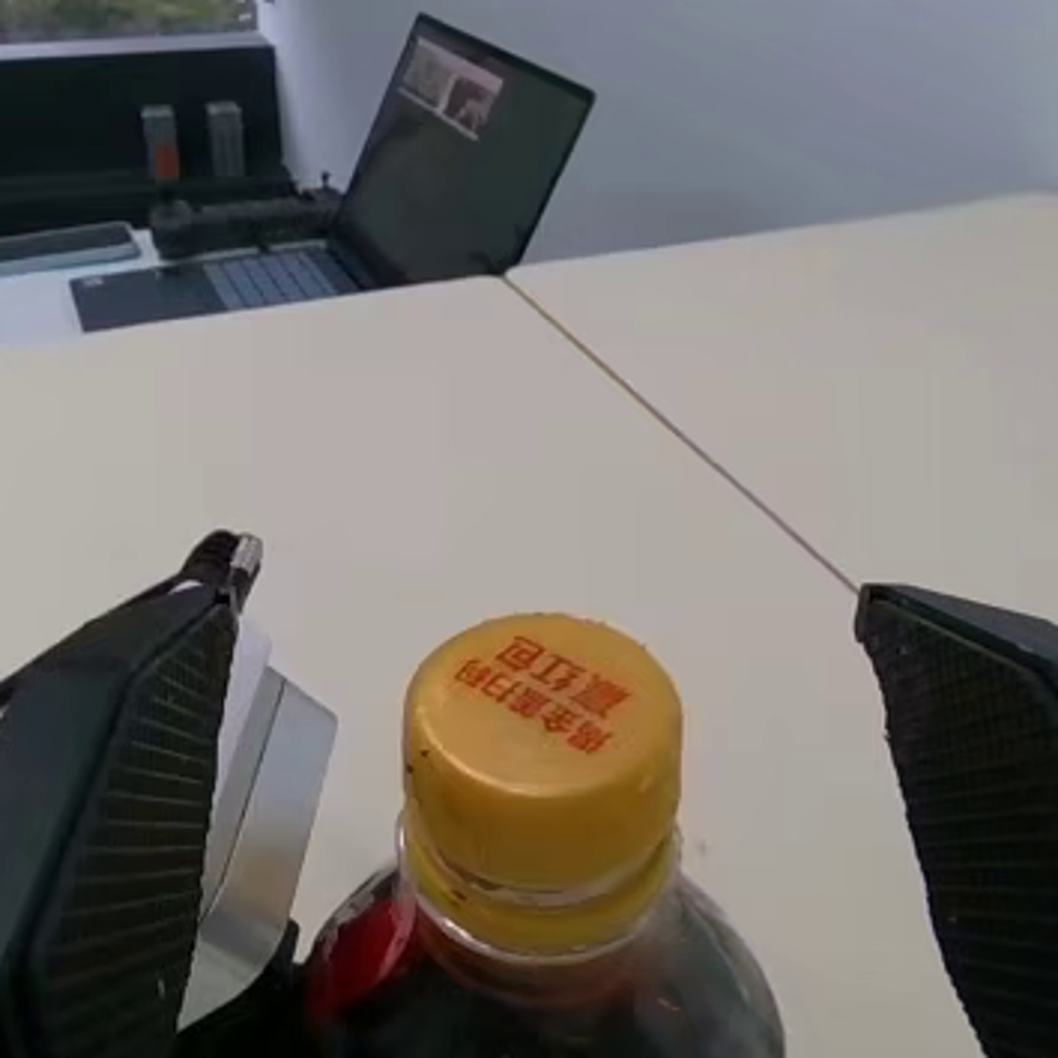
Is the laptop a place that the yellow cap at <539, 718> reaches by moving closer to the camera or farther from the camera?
farther
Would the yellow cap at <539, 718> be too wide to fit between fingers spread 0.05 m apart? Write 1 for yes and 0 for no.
0
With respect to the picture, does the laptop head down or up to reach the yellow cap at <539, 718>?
down
